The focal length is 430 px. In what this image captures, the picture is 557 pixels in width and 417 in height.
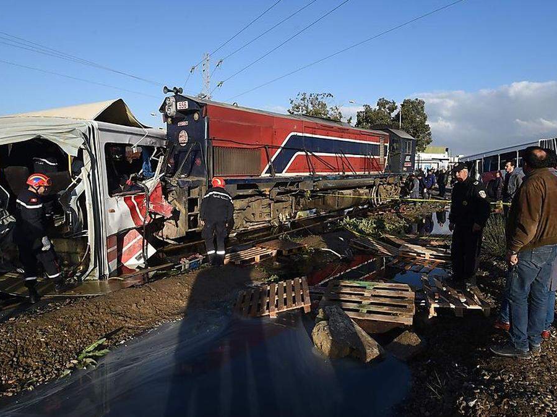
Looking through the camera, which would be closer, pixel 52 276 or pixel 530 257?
pixel 530 257

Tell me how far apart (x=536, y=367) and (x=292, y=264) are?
539 cm

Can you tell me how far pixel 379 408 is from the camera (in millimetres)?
3382

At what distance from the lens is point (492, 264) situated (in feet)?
25.5

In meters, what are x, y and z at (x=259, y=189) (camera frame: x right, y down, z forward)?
(-0.51, -0.53, 11.83)

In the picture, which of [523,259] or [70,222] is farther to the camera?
[70,222]

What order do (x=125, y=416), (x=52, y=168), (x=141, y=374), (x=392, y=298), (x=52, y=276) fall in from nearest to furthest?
(x=125, y=416) < (x=141, y=374) < (x=392, y=298) < (x=52, y=276) < (x=52, y=168)

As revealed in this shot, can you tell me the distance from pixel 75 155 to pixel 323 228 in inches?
322

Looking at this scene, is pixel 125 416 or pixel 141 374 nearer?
pixel 125 416

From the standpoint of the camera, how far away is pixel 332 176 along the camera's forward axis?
14856mm

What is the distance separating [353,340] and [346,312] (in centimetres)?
106

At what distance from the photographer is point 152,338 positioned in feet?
15.9

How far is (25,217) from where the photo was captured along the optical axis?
6.46 meters

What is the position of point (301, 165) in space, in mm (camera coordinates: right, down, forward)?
(734, -1368, 13621)

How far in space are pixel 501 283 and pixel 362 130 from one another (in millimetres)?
12192

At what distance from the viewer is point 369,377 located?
3.81m

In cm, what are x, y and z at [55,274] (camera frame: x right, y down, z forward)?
(-344, 102, 676)

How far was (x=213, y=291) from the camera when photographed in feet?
21.5

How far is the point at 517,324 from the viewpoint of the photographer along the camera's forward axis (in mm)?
3847

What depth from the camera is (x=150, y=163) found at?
944 centimetres

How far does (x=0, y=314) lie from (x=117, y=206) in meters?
2.26

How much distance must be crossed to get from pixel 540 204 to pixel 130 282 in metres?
5.83

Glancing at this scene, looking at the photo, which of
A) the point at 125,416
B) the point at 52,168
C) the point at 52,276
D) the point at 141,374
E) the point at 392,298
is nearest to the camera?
the point at 125,416
